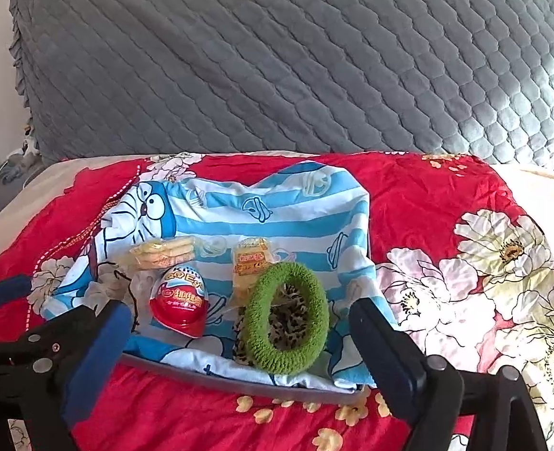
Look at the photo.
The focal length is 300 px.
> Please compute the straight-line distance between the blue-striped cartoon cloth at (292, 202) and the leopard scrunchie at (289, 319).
Around 14.0 centimetres, point to point.
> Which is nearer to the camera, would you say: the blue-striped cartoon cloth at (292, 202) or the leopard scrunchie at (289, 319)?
The leopard scrunchie is nearer the lens.
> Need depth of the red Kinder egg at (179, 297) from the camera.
The red Kinder egg at (179, 297) sits about 23.6 centimetres away.
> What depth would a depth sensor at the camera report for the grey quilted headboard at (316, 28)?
The depth is 43.7 centimetres.
